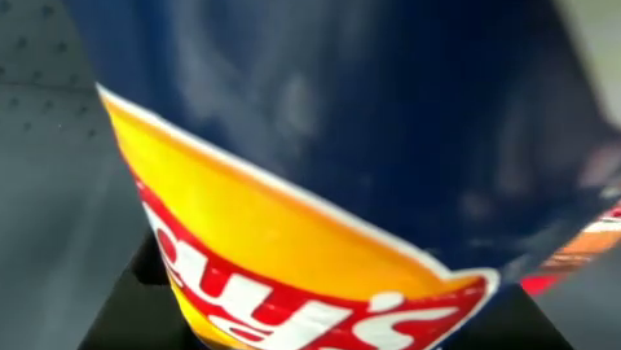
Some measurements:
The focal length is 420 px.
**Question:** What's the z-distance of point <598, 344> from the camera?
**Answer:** 0.316m.

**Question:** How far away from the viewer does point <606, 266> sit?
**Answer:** 0.360m.

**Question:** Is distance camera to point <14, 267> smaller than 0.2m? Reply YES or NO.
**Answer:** NO.

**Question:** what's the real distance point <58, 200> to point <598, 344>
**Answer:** 0.413m.

